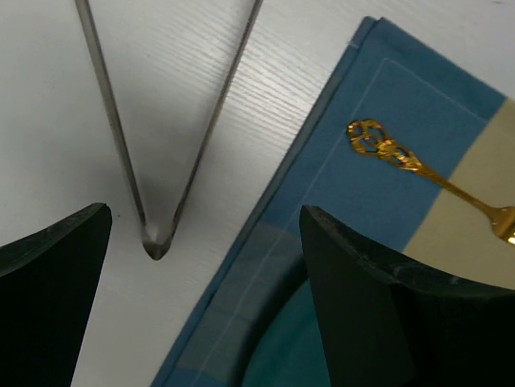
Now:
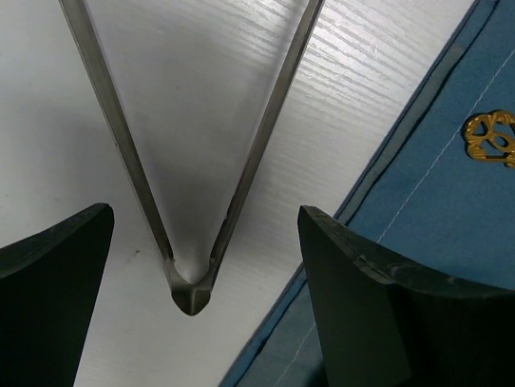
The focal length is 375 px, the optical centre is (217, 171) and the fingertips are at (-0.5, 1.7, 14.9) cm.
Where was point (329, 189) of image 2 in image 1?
[259, 171]
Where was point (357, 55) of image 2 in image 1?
[274, 78]
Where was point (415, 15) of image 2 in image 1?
[310, 55]
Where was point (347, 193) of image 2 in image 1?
[272, 174]
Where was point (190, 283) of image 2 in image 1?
[156, 242]
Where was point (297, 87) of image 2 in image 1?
[235, 98]
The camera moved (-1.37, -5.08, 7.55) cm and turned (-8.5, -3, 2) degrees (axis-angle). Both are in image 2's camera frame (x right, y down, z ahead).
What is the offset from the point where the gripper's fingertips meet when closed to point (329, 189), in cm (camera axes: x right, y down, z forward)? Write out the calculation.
In image 1: (259, 171)
Lens distortion: small
With the camera's turn undone = (259, 171) rotated by (8.5, 3, -2) degrees = (279, 113)
Disparity in y = 113 − 189 = -76 px
Pixels from centre = 113 − 171 = -58 px
Depth = (focal length × move down − pixels from centre × move ahead) ÷ disparity = (375 × (-5.08) − (-58) × 7.55) ÷ (-76) = (-1905 − (-437.9)) ÷ (-76) = -1467.1 ÷ (-76) = 19.3 cm
Right of the camera = (x − centre x) × depth ÷ focal length = (329 − 217) × 19.3 ÷ 375 = 5.8 cm
Down from the camera = (y − centre y) × depth ÷ focal length = (189 − 171) × 19.3 ÷ 375 = 0.9 cm
Offset = (right, down, depth) − fingertips = (5.8, 0.9, 19.3) − (-0.5, 1.7, 14.9) = (6.3, -0.8, 4.4) cm
Would the fingertips close on that exact spot? no
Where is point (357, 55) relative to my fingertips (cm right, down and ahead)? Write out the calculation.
In image 1: (274, 78)
Lens distortion: small
With the camera's turn undone = (274, 78) rotated by (8.5, 3, -2) degrees = (293, 13)
Disparity in x = 293 − 357 = -64 px
Pixels from centre = 293 − 217 = 76 px
Depth = (focal length × move right − pixels from centre × move ahead) ÷ disparity = (375 × (-1.37) − 76 × 7.55) ÷ (-64) = (-513.75 − 573.8) ÷ (-64) = -1087.55 ÷ (-64) = 17.0 cm
Right of the camera = (x − centre x) × depth ÷ focal length = (357 − 217) × 17.0 ÷ 375 = 6.3 cm
Down from the camera = (y − centre y) × depth ÷ focal length = (55 − 171) × 17.0 ÷ 375 = -5.3 cm
Offset = (right, down, depth) − fingertips = (6.3, -5.3, 17.0) − (-0.5, 1.7, 14.9) = (6.8, -7.0, 2.1) cm
Would the fingertips close on that exact spot? no
